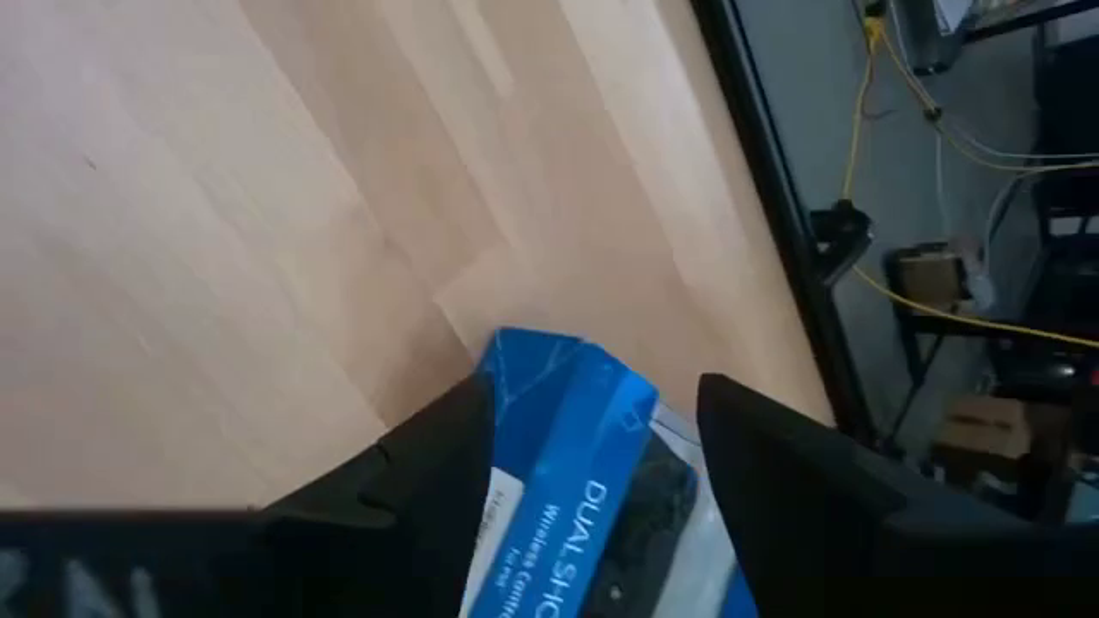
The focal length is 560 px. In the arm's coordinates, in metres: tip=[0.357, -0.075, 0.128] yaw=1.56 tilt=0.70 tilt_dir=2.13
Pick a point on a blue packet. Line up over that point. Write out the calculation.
Blue packet: at (576, 498)
Spot straight below the gripper: (372, 355)
Gap right in the image ≈ 0.051 m
Gap up in the image ≈ -0.048 m
Image right, in the arm's axes = (cos(yaw), sin(yaw)) = (cos(1.56), sin(1.56)) = (0.011, 1.000)
Image up, in the arm's axes = (-sin(yaw), cos(yaw)) = (-1.000, 0.011)
Move = gap right × image right + gap up × image up = 0.051 × (0.011, 1.000) + (-0.048) × (-1.000, 0.011) = (0.049, 0.050) m
New position = tip + move = (0.357, -0.075) + (0.049, 0.050) = (0.406, -0.025) m
Length of the move = √(0.049² + 0.050²) = 0.070 m
Lined up before moving (within 0.02 m)? 0.070 ≥ 0.02, so no
